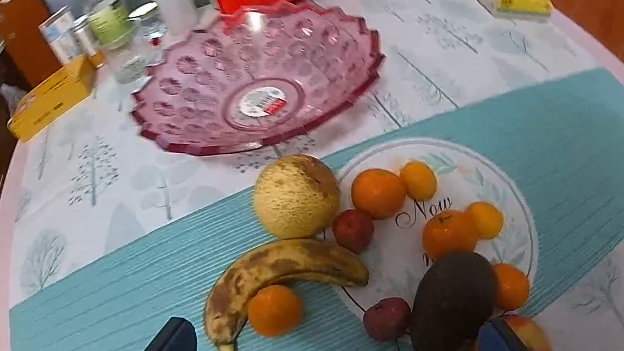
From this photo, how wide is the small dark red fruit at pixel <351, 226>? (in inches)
1.3 in or so.

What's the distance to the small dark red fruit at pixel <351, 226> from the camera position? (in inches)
It's roughly 10.3 in from the lens.

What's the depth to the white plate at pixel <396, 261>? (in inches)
Close to 10.8 in.

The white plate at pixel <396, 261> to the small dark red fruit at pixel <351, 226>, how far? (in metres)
Close to 0.050 m.

